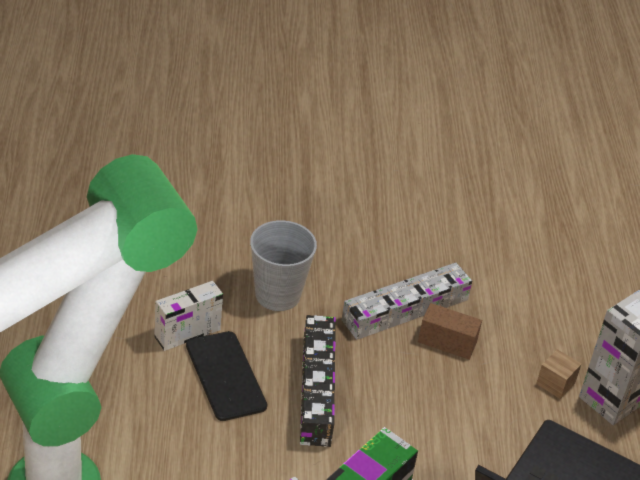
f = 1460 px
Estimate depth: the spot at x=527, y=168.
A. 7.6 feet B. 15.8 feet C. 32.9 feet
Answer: A.
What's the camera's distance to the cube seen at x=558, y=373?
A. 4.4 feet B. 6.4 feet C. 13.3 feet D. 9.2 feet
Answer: B.
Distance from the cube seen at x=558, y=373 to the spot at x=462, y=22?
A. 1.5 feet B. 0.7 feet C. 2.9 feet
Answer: C.
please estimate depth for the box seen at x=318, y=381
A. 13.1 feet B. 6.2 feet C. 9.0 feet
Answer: B.
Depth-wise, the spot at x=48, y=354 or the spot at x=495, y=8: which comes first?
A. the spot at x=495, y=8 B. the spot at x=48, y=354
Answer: B.
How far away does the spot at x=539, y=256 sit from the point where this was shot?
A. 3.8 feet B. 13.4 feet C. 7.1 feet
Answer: C.
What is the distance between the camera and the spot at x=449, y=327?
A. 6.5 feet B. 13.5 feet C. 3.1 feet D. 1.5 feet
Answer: A.
